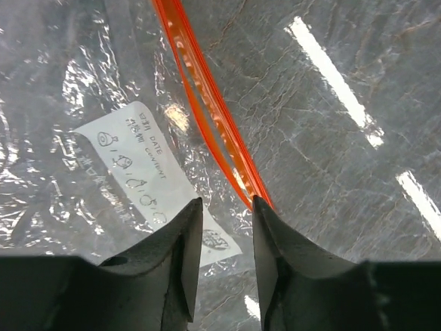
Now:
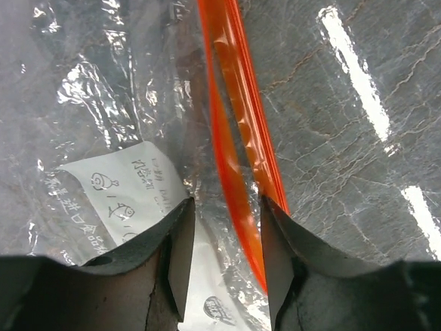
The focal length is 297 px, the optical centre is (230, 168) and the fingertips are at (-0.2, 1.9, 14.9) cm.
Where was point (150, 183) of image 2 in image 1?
[141, 137]
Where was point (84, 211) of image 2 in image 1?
[96, 164]
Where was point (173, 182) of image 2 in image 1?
[157, 128]
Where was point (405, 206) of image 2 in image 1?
[329, 126]
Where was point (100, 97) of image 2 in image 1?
[93, 72]
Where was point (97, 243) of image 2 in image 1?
[108, 193]
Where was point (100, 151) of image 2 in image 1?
[99, 114]
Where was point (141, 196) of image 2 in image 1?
[135, 148]
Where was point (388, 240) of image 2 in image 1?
[324, 157]
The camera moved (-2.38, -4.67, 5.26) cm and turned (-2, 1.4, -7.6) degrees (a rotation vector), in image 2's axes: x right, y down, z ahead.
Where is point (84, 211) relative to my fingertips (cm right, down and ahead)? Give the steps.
In image 1: (96, 164)
Lens distortion: small
With the camera's turn undone = (96, 164) rotated by (2, -1.4, 7.6) degrees = (89, 135)
Parallax in y = 135 - 211 = -76 px
Pixels from centre = 135 - 168 = -33 px
Depth = (focal length * move down - pixels from centre * move ahead) / parallax = (297 * (-4.67) - (-33) * 5.26) / (-76) = (-1386.99 - (-173.58)) / (-76) = -1213.41 / (-76) = 16.0 cm
Right of the camera = (x - centre x) * depth / focal length = (84 - 230) * 16.0 / 297 = -7.9 cm
Down from the camera = (y - centre y) * depth / focal length = (211 - 168) * 16.0 / 297 = 2.3 cm
From the fingertips = (right, down, depth) - fingertips = (-7.9, 2.3, 16.0) - (-0.2, 1.9, 14.9) = (-7.7, 0.4, 1.1) cm
Is that point where the fingertips would close? no
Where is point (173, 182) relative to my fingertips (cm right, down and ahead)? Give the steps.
In image 1: (157, 128)
Lens distortion: small
With the camera's turn undone = (157, 128) rotated by (2, -1.4, 7.6) degrees = (156, 107)
Parallax in y = 107 - 182 = -75 px
Pixels from centre = 107 - 168 = -61 px
Depth = (focal length * move down - pixels from centre * move ahead) / parallax = (297 * (-4.67) - (-61) * 5.26) / (-75) = (-1386.99 - (-320.86)) / (-75) = -1066.13 / (-75) = 14.2 cm
Right of the camera = (x - centre x) * depth / focal length = (173 - 230) * 14.2 / 297 = -2.7 cm
Down from the camera = (y - centre y) * depth / focal length = (182 - 168) * 14.2 / 297 = 0.7 cm
From the fingertips = (right, down, depth) - fingertips = (-2.7, 0.7, 14.2) - (-0.2, 1.9, 14.9) = (-2.5, -1.2, -0.7) cm
Is that point where the fingertips would close? maybe
